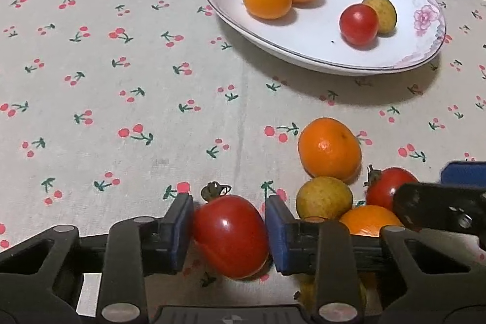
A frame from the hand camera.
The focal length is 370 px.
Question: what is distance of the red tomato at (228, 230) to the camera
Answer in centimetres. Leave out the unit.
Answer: 13.5

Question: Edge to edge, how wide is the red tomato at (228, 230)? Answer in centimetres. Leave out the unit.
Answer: 2.7

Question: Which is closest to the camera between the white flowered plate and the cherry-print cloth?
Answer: cherry-print cloth

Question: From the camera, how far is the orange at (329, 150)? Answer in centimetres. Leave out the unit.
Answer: 17.4

